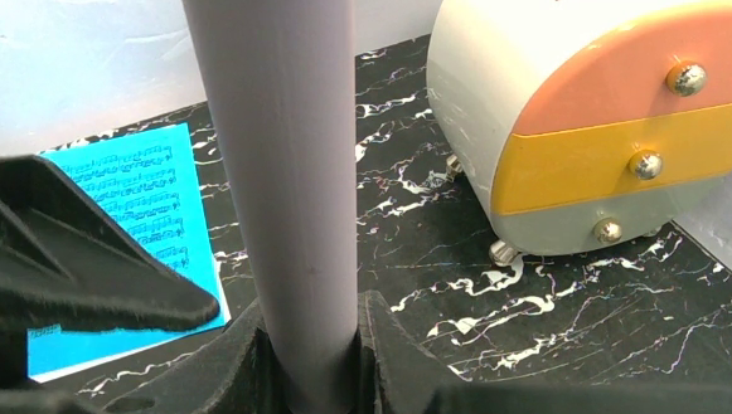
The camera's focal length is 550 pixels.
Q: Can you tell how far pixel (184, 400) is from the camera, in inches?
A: 2.8 inches
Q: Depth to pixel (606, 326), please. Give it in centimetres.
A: 47.6 centimetres
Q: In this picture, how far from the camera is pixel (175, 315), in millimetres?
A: 135 millimetres
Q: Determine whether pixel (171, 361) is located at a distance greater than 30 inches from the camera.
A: nope
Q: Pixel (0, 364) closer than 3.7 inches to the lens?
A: nope
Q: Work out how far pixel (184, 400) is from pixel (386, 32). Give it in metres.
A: 0.778 metres
